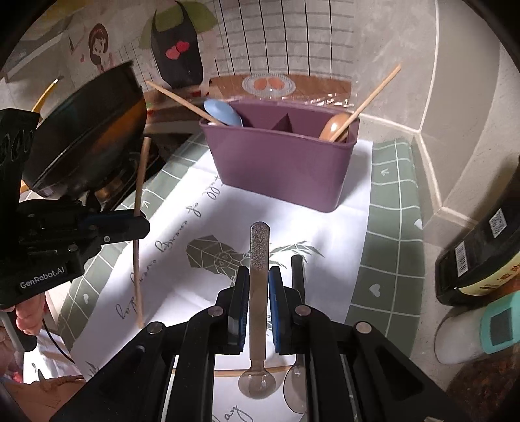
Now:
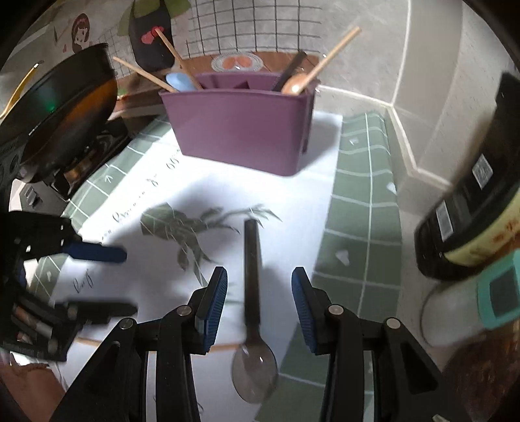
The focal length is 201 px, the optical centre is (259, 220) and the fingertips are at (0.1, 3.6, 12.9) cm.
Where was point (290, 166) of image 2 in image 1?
[330, 204]
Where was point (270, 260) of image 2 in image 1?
[315, 294]
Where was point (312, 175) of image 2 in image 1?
[349, 210]
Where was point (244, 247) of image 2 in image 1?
[292, 282]
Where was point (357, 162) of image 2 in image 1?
[389, 196]
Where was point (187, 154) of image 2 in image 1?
[227, 184]
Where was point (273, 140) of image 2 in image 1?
[317, 180]
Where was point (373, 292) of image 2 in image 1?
[398, 320]
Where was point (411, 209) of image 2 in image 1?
[434, 240]
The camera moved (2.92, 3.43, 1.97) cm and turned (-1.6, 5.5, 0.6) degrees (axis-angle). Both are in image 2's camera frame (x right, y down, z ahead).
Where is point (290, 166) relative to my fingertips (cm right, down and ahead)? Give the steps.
Same point in image 1: (330, 204)
Lens distortion: small
With the camera's turn undone = (330, 204) rotated by (1.6, -5.5, -0.6) degrees = (309, 198)
Shift in y = 198 − 166 = 32 px
Pixels from centre = 198 − 220 = -22 px
Depth = (focal length × move down − pixels from centre × move ahead) / shift = (201 × 3.43 − (-22) × 1.97) / 32 = (689.43 − (-43.34)) / 32 = 732.77 / 32 = 22.9 cm
Right of the camera ≈ 3.6 cm
Down from the camera ≈ -6.3 cm
Offset = (right, down, depth) − fingertips = (3.6, -6.3, 22.9) − (0.1, 3.6, 12.9) = (3.5, -9.9, 10.0) cm
Is that point where the fingertips would close? no
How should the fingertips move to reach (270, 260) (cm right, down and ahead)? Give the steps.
Same point in image 1: (315, 294)
Lens distortion: too large to triangulate
Depth ≈ 17.8 cm
Right of the camera = (x − centre x) × depth / focal length = (270 − 259) × 17.8 / 201 = 1.0 cm
Down from the camera = (y − centre y) × depth / focal length = (260 − 220) × 17.8 / 201 = 3.5 cm
Offset = (right, down, depth) − fingertips = (1.0, 3.5, 17.8) − (0.1, 3.6, 12.9) = (0.9, -0.1, 4.9) cm
Is that point where the fingertips would close? no
